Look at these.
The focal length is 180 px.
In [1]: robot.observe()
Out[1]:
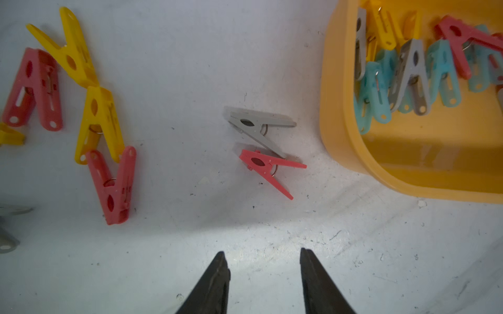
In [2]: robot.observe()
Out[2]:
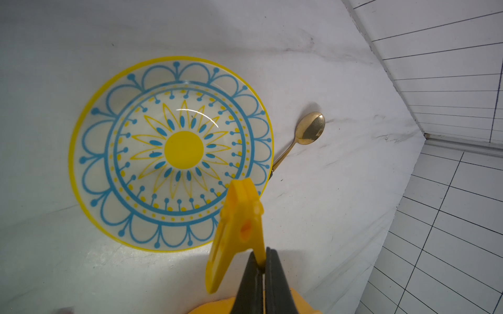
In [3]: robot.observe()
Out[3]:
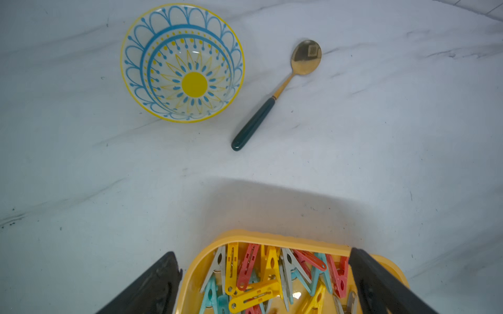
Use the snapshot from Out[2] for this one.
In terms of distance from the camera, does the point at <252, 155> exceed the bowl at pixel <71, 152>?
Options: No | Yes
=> Yes
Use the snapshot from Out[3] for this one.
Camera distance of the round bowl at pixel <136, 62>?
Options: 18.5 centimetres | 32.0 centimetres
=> 18.5 centimetres
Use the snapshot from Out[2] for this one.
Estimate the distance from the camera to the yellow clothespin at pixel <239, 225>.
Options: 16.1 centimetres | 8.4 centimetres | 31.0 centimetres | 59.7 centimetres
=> 8.4 centimetres
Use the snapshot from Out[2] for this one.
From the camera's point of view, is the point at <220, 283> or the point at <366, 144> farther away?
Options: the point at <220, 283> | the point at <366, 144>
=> the point at <366, 144>
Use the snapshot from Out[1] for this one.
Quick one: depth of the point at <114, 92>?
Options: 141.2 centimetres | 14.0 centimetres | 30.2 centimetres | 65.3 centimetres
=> 14.0 centimetres
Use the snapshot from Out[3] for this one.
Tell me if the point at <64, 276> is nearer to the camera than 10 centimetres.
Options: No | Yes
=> No
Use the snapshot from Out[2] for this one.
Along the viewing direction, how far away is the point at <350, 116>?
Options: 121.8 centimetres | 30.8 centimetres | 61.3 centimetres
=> 30.8 centimetres
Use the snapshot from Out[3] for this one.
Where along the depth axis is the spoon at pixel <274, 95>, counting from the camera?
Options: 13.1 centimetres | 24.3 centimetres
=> 24.3 centimetres
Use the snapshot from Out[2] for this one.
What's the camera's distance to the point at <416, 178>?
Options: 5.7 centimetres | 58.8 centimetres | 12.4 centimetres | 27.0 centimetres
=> 58.8 centimetres
